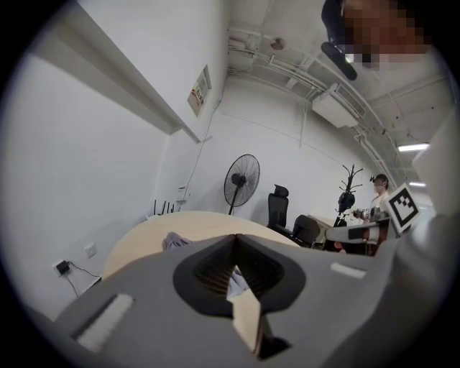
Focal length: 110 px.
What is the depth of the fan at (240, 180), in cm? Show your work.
Physical size: about 74.5 cm
Endpoints: (229, 204), (253, 157)
Size in the image = sqrt((253 - 229)^2 + (204 - 157)^2) = 53 px
Depth = focal length * physical size / size in the image = 110 * 74.5 / 53 = 154.6 cm
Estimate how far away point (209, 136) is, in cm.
175.1
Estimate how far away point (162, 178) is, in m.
1.073
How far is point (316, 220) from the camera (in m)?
1.722
